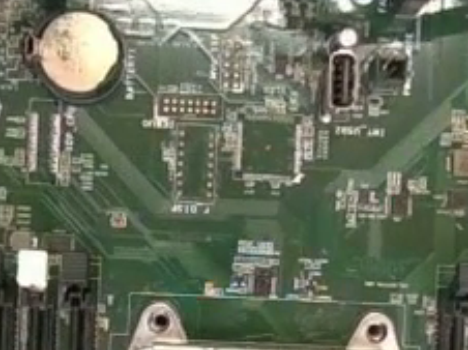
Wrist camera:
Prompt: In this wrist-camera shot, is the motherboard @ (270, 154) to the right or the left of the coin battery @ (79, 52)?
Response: Right.

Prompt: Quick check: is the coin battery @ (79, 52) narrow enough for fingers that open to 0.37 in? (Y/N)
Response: N.

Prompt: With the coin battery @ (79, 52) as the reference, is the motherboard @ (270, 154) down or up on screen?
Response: Down.

